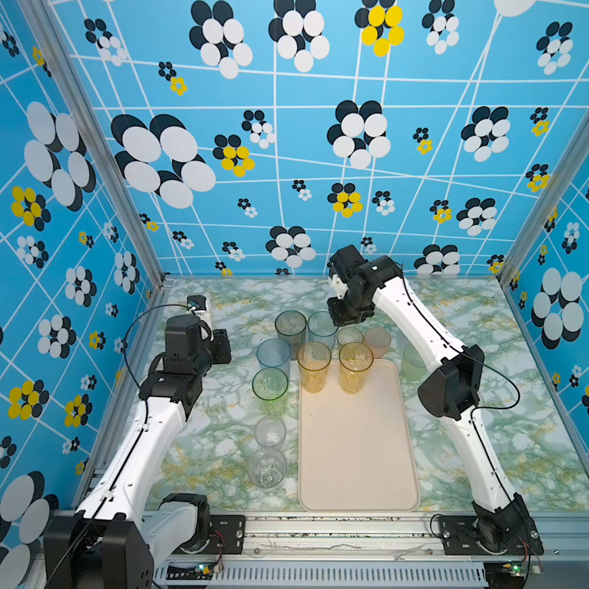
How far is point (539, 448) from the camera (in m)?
0.869
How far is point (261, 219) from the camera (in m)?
1.102
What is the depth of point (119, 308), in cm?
103.6
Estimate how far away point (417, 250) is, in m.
1.192
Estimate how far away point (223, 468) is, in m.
0.844
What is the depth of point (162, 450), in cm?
50.7
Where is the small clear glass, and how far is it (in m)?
(269, 431), 0.890 m
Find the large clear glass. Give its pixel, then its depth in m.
(267, 467), 0.838 m
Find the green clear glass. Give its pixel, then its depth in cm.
(269, 386), 90.8 cm
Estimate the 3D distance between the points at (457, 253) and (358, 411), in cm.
63.7
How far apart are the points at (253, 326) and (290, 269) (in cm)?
26.5
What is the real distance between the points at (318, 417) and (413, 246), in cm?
64.0
